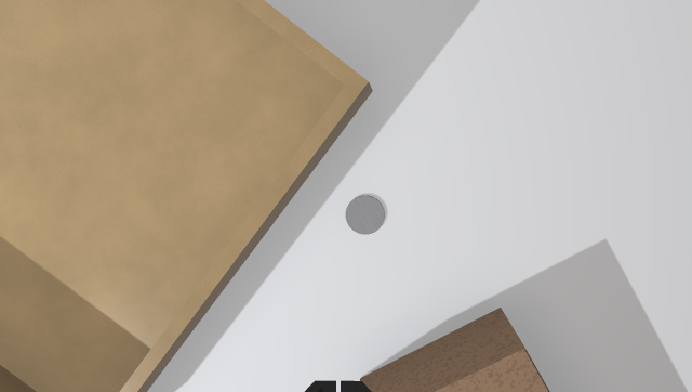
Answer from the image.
viewer distance to the coin at column 364, row 214 (millimeters):
334
viewer distance to the bin at column 69, row 185 (millimeters):
344
viewer distance to pixel column 176, row 217 (millimeters):
342
viewer distance to pixel column 449, row 115 (millimeters):
324
viewer distance to pixel column 362, row 41 (millimeters):
321
viewer distance to pixel column 633, row 342 (millimeters):
336
